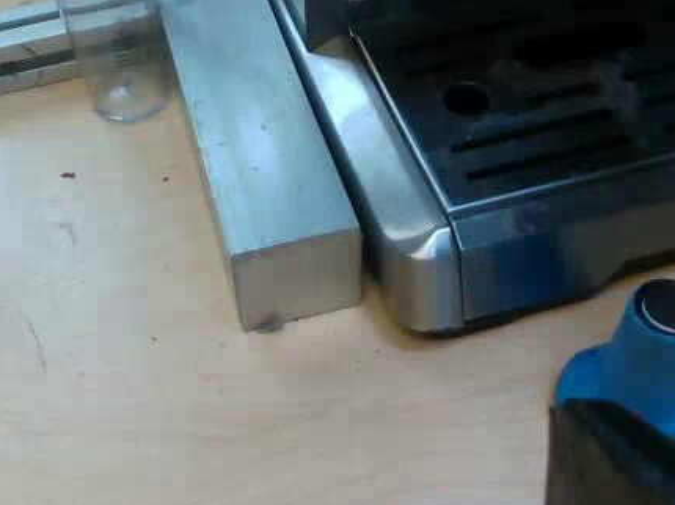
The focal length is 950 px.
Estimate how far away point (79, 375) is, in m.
0.388
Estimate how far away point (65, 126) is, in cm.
48.1
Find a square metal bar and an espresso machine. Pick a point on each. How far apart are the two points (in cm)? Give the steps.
Square metal bar: at (247, 137), depth ≈ 39.1 cm
Espresso machine: at (537, 107), depth ≈ 37.7 cm
Offset in the image plane ≈ 11.5 cm
Depth offset = 39.1 - 37.7 = 1.4 cm
Total distance = sqrt(offset in the image plane^2 + depth offset^2) = sqrt(11.5^2 + 1.4^2) = 11.6 cm
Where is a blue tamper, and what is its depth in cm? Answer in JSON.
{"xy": [644, 361], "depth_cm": 30.6}
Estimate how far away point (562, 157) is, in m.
0.362
